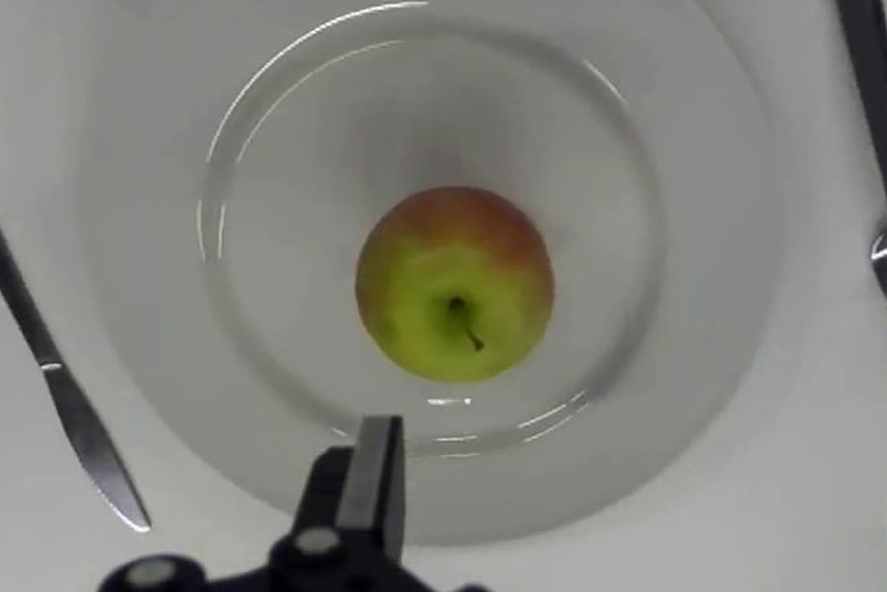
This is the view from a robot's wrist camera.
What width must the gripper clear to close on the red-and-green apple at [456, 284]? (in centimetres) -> 6.5 cm
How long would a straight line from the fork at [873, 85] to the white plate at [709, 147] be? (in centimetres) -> 6.2 cm
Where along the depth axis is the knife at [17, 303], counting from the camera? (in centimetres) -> 37.3 cm
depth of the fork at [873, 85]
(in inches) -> 12.7 in
